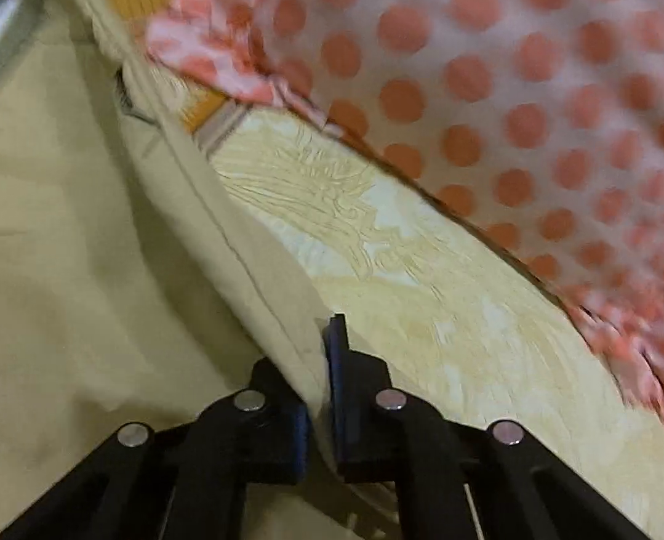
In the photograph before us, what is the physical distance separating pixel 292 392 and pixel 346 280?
10.1 cm

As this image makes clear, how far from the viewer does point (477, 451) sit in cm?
7.3

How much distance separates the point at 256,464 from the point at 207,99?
7.64 inches

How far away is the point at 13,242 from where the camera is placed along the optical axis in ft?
0.331

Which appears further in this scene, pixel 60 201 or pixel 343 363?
pixel 60 201

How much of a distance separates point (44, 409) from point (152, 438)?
5.8cm

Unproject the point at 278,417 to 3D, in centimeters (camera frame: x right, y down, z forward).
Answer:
(-1.2, 3.3, 8.0)

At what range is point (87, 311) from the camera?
107mm

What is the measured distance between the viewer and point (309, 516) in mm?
109

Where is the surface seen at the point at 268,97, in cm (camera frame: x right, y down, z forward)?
(-3.9, -10.6, 21.4)

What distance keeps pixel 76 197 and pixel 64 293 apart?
0.145ft

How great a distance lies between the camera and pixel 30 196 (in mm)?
115

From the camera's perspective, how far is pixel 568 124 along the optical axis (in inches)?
7.36

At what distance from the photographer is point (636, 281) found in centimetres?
25.3

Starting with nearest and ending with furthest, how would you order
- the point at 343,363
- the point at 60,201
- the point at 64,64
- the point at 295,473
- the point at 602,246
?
the point at 295,473 → the point at 343,363 → the point at 60,201 → the point at 64,64 → the point at 602,246

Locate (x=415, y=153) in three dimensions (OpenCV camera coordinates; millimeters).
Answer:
(53, -73, 229)

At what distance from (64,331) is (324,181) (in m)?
0.152

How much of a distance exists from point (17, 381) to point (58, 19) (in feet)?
0.699

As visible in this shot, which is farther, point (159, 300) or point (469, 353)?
point (469, 353)

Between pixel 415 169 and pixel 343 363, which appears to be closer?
pixel 343 363

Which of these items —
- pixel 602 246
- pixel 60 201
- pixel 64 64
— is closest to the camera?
pixel 60 201

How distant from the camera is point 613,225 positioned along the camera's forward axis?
222mm

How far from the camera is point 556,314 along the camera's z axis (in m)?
0.260
